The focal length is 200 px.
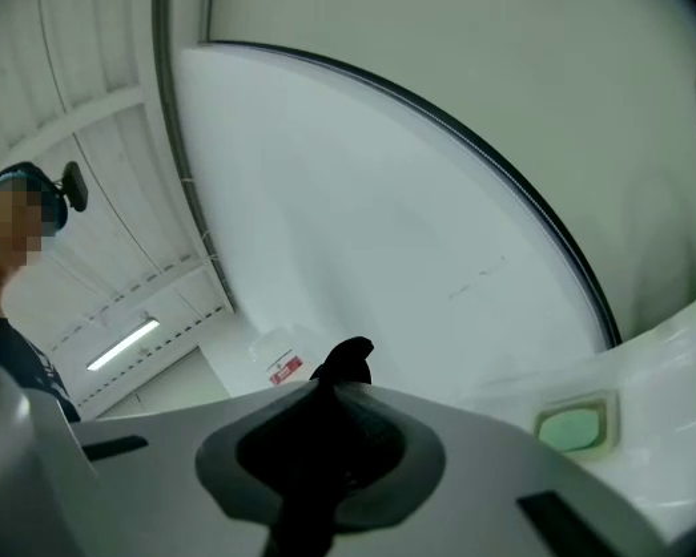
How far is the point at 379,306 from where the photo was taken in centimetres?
45.5

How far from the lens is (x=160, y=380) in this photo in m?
2.699

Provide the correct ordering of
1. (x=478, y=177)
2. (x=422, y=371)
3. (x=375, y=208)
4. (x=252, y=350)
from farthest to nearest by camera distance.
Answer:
(x=252, y=350) > (x=422, y=371) > (x=375, y=208) > (x=478, y=177)

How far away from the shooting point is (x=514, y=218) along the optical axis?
0.642 feet

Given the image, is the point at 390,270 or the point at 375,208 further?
the point at 390,270

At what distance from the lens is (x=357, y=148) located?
0.934 feet

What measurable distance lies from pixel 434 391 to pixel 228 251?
1.655 m

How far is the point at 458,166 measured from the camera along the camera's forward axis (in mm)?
211

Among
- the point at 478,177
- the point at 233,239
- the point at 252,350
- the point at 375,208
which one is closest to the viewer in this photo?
the point at 478,177

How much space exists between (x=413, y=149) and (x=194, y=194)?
6.278ft

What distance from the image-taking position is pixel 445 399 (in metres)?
0.445

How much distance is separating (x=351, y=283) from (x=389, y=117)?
1.155 ft

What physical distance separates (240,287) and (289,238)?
1.695m

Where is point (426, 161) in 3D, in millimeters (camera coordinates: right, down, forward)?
(103, -149, 229)

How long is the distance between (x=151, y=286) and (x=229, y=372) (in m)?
2.150

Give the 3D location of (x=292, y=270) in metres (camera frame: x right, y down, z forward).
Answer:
(-0.205, -0.029, 0.715)

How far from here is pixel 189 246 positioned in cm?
190.3

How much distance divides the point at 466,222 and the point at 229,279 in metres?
2.658

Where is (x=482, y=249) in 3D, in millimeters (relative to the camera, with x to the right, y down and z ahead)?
(176, -38, 237)

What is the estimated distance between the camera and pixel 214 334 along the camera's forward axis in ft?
10.935

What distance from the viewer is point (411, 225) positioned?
297mm

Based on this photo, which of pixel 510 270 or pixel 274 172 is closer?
pixel 510 270

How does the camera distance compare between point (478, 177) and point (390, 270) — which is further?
point (390, 270)
